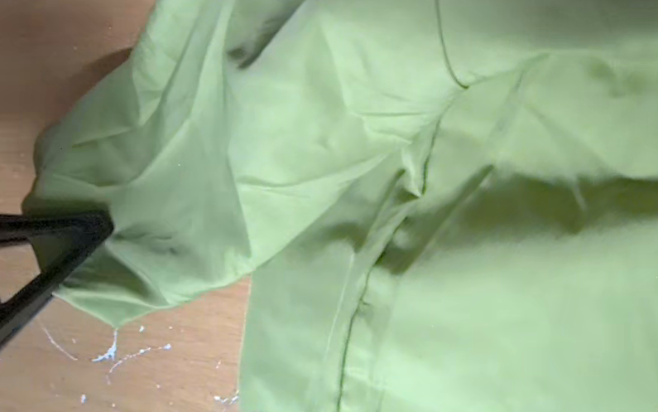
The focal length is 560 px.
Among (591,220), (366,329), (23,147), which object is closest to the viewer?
(591,220)

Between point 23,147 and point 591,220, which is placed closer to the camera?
point 591,220

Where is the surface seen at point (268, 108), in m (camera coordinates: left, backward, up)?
(0.025, -0.260, 0.042)

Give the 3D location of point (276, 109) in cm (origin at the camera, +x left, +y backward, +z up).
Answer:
(2.1, -25.9, 4.2)

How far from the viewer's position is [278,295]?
0.338 m

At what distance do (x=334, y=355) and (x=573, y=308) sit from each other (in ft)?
0.425

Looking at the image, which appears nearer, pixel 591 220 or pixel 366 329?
pixel 591 220

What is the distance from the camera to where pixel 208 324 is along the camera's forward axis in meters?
0.408

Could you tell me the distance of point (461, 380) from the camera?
10.72 inches

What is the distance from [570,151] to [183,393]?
0.318 meters

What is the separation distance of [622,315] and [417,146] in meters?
0.116

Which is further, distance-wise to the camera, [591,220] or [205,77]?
[205,77]

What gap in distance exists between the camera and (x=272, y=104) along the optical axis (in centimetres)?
25.8

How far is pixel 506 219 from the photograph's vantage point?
245mm

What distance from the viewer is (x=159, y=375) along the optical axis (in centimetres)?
44.3

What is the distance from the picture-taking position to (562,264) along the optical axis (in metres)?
0.231

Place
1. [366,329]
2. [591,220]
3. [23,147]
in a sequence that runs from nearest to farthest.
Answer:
[591,220] < [366,329] < [23,147]

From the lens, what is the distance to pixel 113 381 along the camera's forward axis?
0.472m

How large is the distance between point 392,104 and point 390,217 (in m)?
0.063

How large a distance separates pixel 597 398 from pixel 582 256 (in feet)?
0.203

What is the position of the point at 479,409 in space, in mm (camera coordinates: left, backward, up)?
(-74, -272, -90)

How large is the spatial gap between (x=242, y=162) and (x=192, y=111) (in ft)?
0.205

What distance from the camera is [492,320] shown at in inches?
10.08
